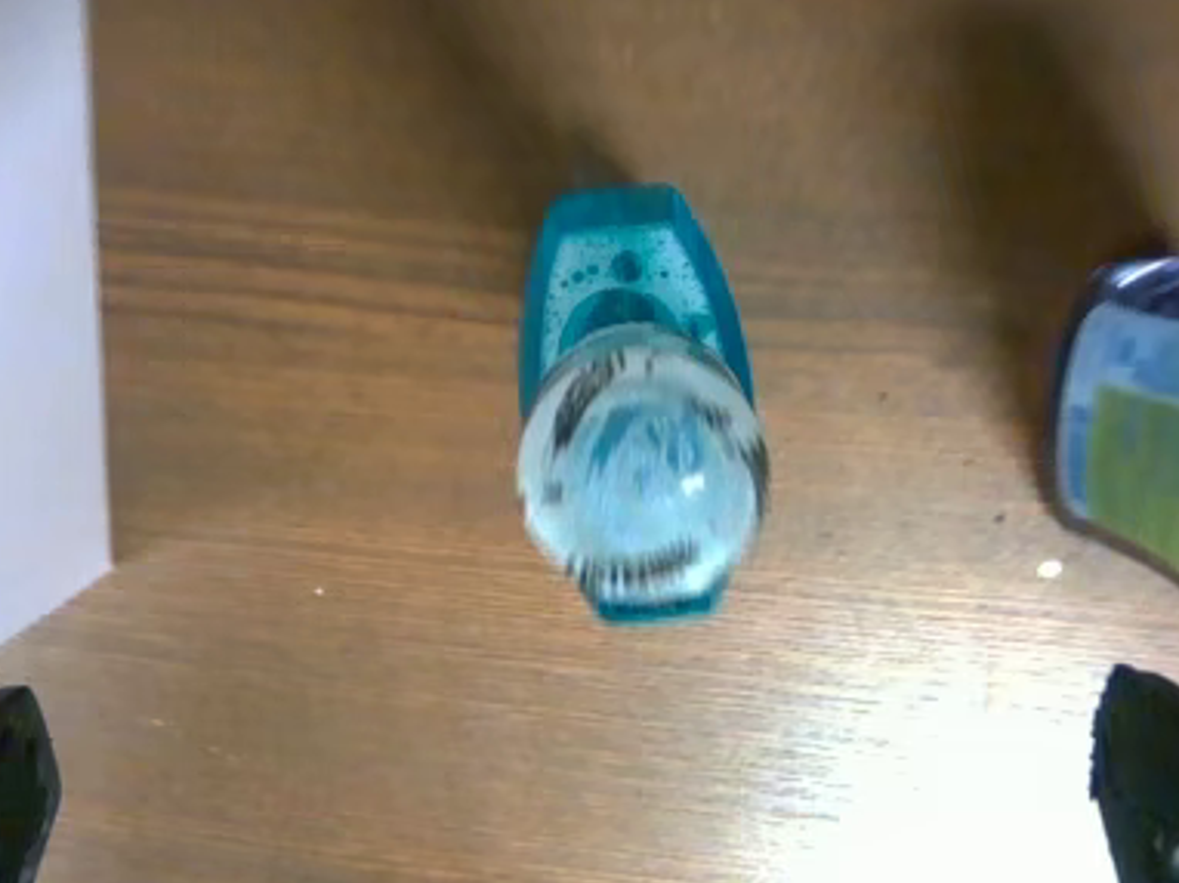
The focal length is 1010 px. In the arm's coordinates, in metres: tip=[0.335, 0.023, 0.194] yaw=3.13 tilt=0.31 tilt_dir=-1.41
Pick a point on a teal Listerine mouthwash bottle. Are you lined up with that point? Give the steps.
Teal Listerine mouthwash bottle: at (643, 458)
Going straight down, the gripper lands at: (574, 409)
Offset right in the picture ≈ 0.012 m
Offset up in the picture ≈ 0.022 m (measured parallel to the ground, though from here the point appears below the landing spot)
Picture right, in the arm's axes = (cos(yaw), sin(yaw)) = (cos(3.13), sin(3.13)) = (-1.000, 0.012)
Picture up, in the arm's axes = (-sin(yaw), cos(yaw)) = (-0.012, -1.000)
Move = offset right · picture right + offset up · picture up = 0.012 · (-1.000, 0.012) + 0.022 · (-0.012, -1.000) = (-0.012, -0.022) m
Goal = tip + move = (0.335, 0.023) + (-0.012, -0.022) = (0.323, 0.001) m
Distance to move = √((-0.012)² + (-0.022)²) = 0.025 m
Lined up (within 0.02 m)? 0.025 ≥ 0.02, so no
